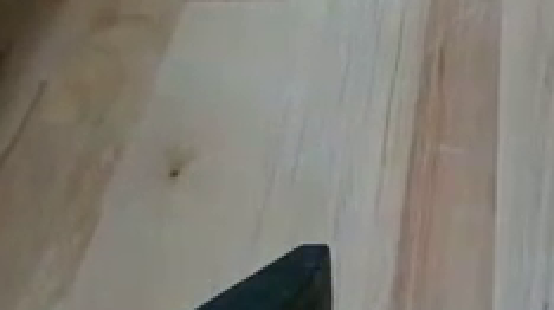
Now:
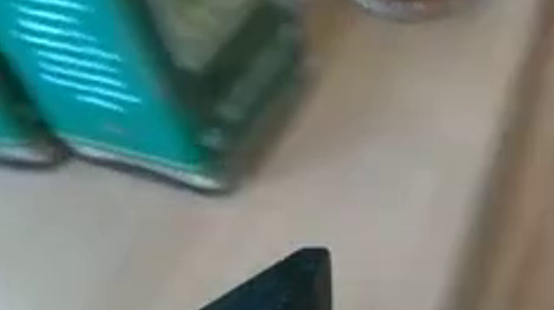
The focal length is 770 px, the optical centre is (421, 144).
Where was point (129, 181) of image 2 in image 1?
out of view
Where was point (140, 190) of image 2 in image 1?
out of view
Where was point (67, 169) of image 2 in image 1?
out of view
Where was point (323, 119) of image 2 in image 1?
out of view
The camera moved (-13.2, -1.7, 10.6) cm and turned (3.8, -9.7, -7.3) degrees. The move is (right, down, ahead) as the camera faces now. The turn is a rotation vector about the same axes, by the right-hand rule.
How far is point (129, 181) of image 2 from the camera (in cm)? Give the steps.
In image 1: out of view, so can't triangulate
Depth by eye ≈ 15.9 cm
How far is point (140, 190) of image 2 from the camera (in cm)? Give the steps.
In image 1: out of view, so can't triangulate
Depth by eye ≈ 15.7 cm
